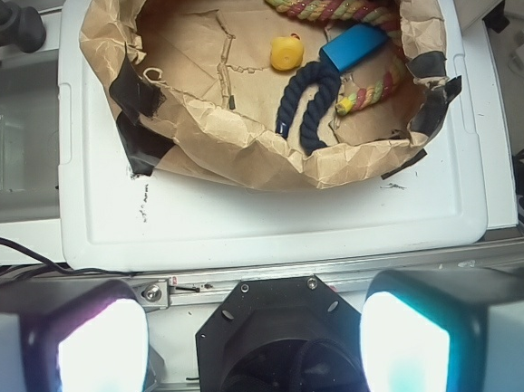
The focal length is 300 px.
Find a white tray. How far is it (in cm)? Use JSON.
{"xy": [240, 224], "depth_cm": 27.4}
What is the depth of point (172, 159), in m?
0.250
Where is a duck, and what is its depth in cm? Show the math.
Location: (286, 52)
Edges: (286, 35), (286, 71)
Size in the image = 71 - 35 = 36 px
Actual size ≈ 3.2 cm
Depth = focal length · actual size / size in the image = 300 · 3.2 / 36 = 26.7 cm
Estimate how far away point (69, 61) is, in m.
0.291
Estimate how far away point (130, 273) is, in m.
0.276
